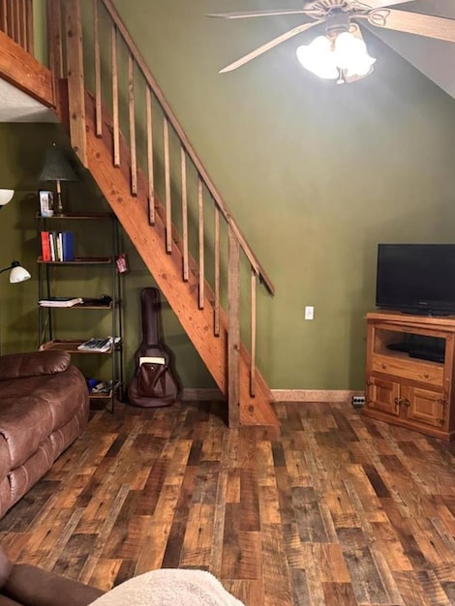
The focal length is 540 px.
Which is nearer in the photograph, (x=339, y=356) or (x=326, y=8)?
(x=326, y=8)

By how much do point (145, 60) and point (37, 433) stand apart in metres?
3.20

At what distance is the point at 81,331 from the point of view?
4764 mm

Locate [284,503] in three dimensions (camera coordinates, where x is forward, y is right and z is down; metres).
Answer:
(2.89, 0.31, 1.10)

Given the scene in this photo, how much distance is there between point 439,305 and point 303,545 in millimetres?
2310

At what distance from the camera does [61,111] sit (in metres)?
3.87

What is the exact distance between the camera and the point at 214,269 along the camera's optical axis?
4599 mm

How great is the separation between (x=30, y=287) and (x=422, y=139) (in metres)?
3.57

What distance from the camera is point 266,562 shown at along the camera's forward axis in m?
2.35

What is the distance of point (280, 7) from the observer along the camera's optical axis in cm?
443

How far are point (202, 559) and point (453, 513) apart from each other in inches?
53.9

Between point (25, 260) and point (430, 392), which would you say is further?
point (25, 260)

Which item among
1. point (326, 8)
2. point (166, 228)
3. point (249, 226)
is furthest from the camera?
point (249, 226)

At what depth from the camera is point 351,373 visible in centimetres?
469

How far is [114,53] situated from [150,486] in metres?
2.92

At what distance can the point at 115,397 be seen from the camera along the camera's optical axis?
182 inches

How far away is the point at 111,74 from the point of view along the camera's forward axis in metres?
4.45

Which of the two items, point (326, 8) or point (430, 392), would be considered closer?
point (326, 8)

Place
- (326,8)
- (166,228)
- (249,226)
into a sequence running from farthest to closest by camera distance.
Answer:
1. (249,226)
2. (166,228)
3. (326,8)

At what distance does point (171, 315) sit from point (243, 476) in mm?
1853

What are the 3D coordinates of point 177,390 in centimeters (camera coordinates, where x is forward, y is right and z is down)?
(458, -43, 75)

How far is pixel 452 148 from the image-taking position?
445cm

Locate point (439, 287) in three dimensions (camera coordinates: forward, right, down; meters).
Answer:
(4.07, 1.62, -0.12)
